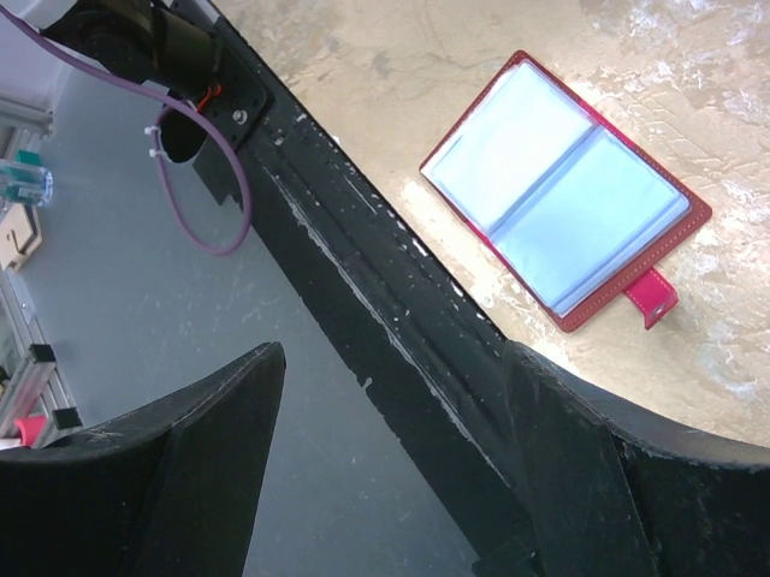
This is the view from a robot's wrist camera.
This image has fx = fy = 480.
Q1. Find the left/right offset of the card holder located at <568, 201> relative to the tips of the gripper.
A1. 4.1 inches to the right

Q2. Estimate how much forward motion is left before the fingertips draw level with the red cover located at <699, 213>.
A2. around 4.5 inches

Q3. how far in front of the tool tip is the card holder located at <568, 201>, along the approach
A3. around 5.6 inches

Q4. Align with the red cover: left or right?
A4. right

